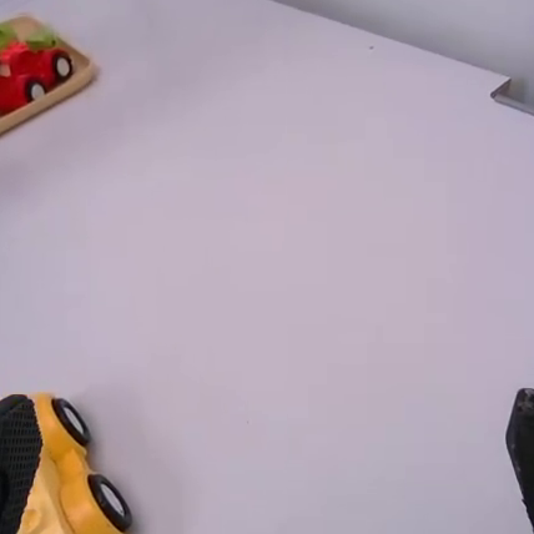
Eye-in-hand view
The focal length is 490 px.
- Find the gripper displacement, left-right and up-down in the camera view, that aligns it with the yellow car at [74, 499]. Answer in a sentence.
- Aligning the claw with the yellow car at [74, 499] in the gripper frame takes 7.9 centimetres left and 10.7 centimetres down.
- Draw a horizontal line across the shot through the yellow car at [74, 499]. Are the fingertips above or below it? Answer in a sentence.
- The fingertips appear above the yellow car at [74, 499] in the shot.
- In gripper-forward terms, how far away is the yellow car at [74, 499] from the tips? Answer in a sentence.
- The forward distance from the fingertips along the tool axis to the yellow car at [74, 499] is 6.0 centimetres.
